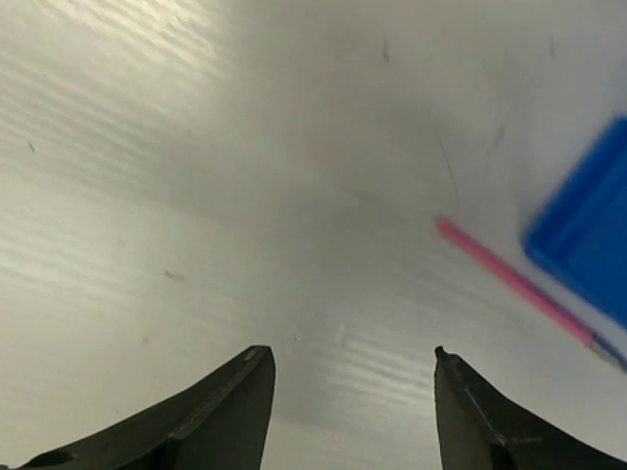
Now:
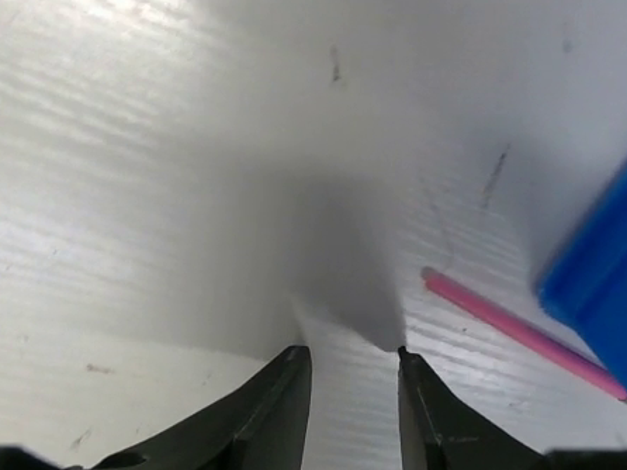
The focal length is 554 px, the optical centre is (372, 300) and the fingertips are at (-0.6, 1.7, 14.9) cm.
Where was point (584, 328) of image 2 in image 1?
[560, 272]
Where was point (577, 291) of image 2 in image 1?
[555, 243]
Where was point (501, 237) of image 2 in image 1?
[497, 193]
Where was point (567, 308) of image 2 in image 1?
[547, 255]
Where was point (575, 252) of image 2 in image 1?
[555, 211]
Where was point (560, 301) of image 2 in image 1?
[541, 250]
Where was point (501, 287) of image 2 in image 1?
[495, 234]
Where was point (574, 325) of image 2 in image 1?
[553, 270]
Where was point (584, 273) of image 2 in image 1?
[560, 225]
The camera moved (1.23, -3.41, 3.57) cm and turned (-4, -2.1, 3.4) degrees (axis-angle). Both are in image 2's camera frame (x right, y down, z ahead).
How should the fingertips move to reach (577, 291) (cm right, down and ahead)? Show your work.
In image 1: (555, 243)
Lens distortion: small
With the camera's turn undone = (555, 243) rotated by (4, 2.1, -3.4) degrees = (575, 191)
Parallax in y = 191 - 291 = -100 px
Pixels from centre = 191 - 300 = -109 px
Depth = (focal length * move down - pixels from centre * move ahead) / parallax = (554 * (-3.41) - (-109) * 3.57) / (-100) = (-1889.14 - (-389.13)) / (-100) = -1500.01 / (-100) = 15.0 cm
Right of the camera = (x - centre x) * depth / focal length = (577 - 372) * 15.0 / 554 = 5.6 cm
Down from the camera = (y - centre y) * depth / focal length = (291 - 300) * 15.0 / 554 = -0.2 cm
From the fingertips = (right, down, depth) - fingertips = (5.6, -0.2, 15.0) - (-0.6, 1.7, 14.9) = (6.2, -1.9, 0.1) cm
Between the fingers? no
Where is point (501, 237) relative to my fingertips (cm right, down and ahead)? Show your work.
In image 1: (497, 193)
Lens distortion: small
With the camera's turn undone = (497, 193) rotated by (4, 2.1, -3.4) degrees = (513, 143)
Parallax in y = 143 - 237 = -94 px
Pixels from centre = 143 - 300 = -157 px
Depth = (focal length * move down - pixels from centre * move ahead) / parallax = (554 * (-3.41) - (-157) * 3.57) / (-94) = (-1889.14 - (-560.49)) / (-94) = -1328.65 / (-94) = 14.1 cm
Right of the camera = (x - centre x) * depth / focal length = (501 - 372) * 14.1 / 554 = 3.3 cm
Down from the camera = (y - centre y) * depth / focal length = (237 - 300) * 14.1 / 554 = -1.6 cm
From the fingertips = (right, down, depth) - fingertips = (3.3, -1.6, 14.1) - (-0.6, 1.7, 14.9) = (3.9, -3.3, -0.8) cm
Between the fingers? no
